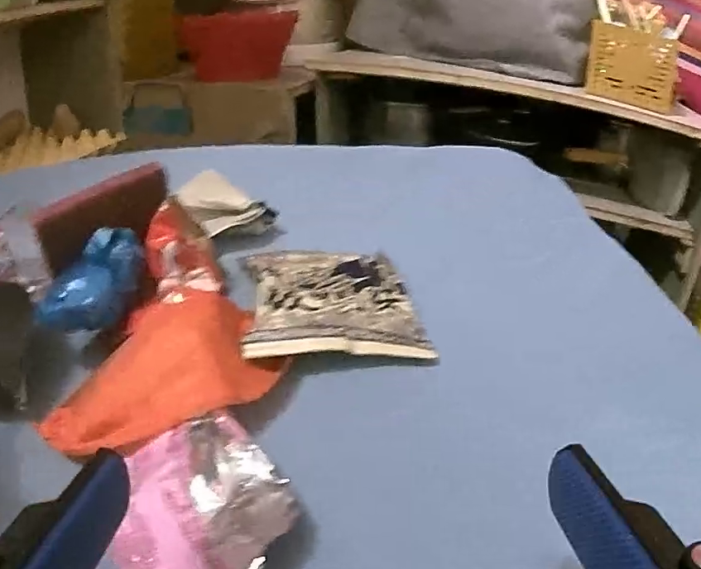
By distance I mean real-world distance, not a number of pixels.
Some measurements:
Say how far point (272,413) is from point (365,482). -> 5.8 centimetres
Depth reading at point (272,413)? -> 23.2 centimetres
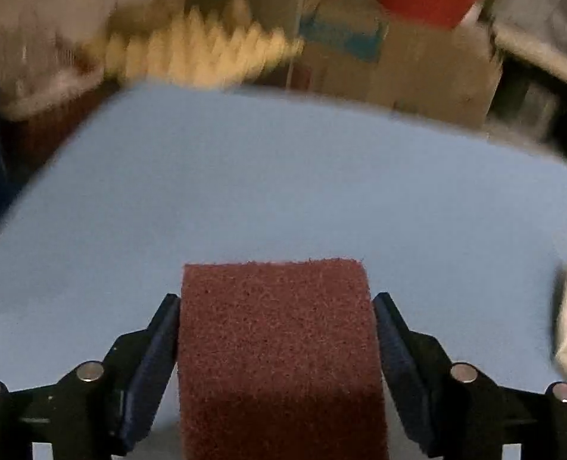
Say how far point (62,173) is from point (262,112). -> 16.7 centimetres
Depth reading at point (256,452)? -> 8.6 centimetres
